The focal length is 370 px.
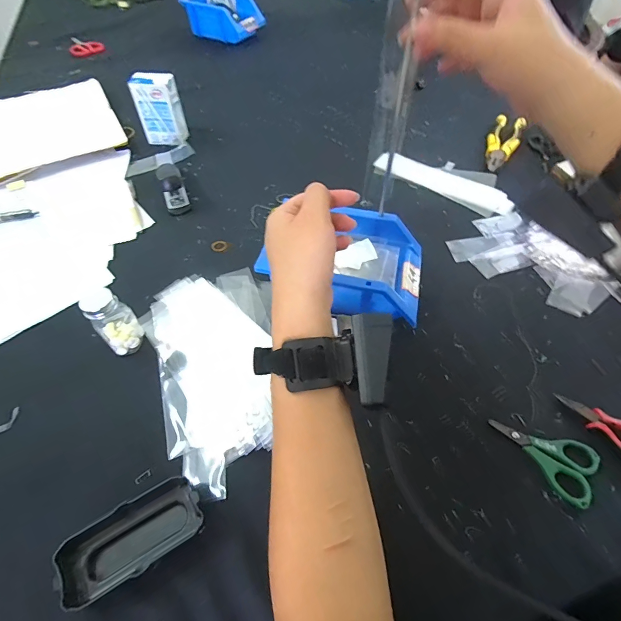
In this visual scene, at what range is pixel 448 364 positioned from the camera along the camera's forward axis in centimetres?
41.5

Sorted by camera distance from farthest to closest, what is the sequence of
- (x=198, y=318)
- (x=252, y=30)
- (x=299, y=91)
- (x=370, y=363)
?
(x=252, y=30) > (x=299, y=91) > (x=198, y=318) > (x=370, y=363)

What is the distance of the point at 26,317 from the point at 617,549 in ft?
2.082

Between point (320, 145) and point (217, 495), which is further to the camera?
point (320, 145)

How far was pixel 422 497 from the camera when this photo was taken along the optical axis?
33.5 cm

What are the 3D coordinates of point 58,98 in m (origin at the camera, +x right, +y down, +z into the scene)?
(-0.494, -0.414, 0.718)

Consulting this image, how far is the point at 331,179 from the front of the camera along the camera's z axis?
0.621 meters

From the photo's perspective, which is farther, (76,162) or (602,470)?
(76,162)

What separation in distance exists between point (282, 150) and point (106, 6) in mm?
913

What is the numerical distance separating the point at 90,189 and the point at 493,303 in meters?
0.612

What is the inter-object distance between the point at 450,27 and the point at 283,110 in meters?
0.558

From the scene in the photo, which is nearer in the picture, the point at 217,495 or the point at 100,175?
the point at 217,495

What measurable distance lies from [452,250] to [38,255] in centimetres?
56.3

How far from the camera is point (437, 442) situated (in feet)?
1.192

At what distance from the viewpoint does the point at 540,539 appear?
0.315m

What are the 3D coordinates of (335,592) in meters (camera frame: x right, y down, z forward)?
(0.015, 0.165, 0.214)

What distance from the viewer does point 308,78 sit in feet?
2.720

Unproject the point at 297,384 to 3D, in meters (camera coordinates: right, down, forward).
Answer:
(-0.009, 0.049, 0.247)

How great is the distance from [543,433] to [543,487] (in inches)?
2.03

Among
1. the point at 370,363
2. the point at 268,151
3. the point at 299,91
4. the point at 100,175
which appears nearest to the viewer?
the point at 370,363

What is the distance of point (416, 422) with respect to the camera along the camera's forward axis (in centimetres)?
37.4

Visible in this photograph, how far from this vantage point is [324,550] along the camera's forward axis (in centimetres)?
22.1

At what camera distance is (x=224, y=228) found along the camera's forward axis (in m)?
0.537
